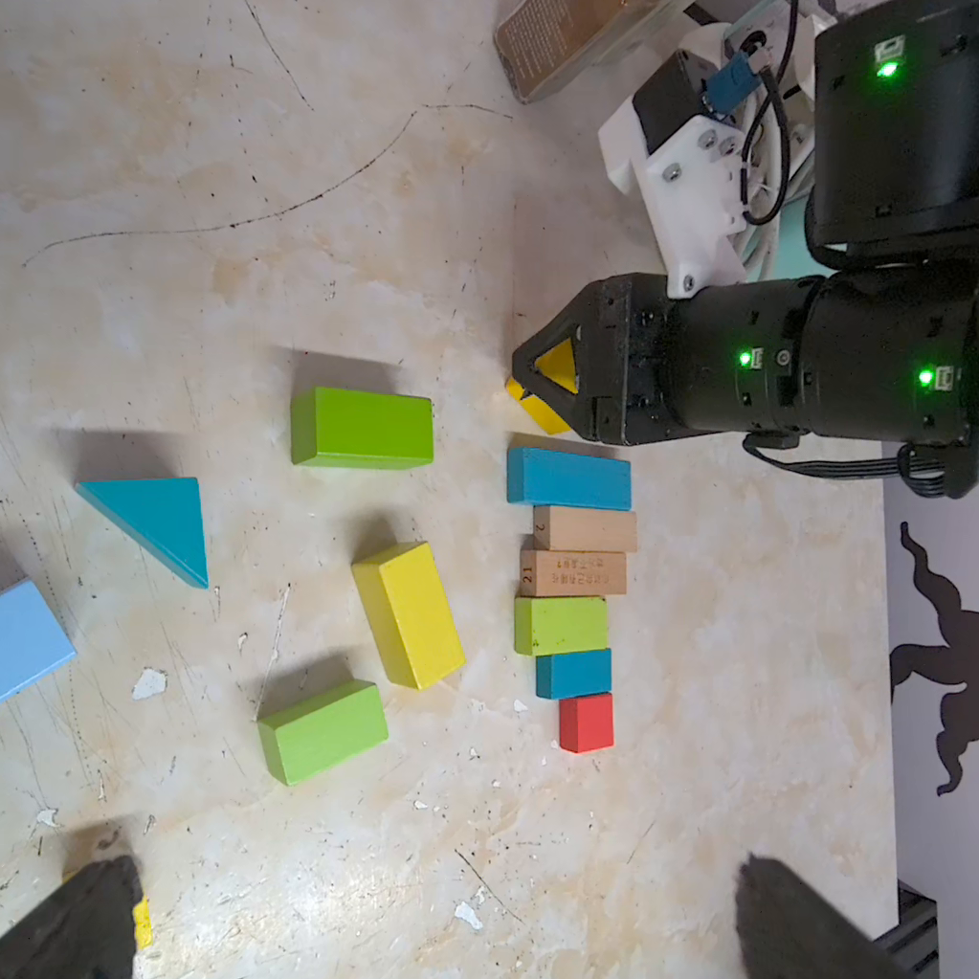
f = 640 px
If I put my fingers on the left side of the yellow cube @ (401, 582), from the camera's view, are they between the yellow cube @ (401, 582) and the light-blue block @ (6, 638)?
Yes
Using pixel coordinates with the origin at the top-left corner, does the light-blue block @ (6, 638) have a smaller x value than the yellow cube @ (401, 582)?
Yes
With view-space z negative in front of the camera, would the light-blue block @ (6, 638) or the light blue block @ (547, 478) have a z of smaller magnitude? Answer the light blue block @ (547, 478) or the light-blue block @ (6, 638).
The light-blue block
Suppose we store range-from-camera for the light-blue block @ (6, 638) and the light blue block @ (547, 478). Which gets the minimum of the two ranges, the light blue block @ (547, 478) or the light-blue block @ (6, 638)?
The light-blue block
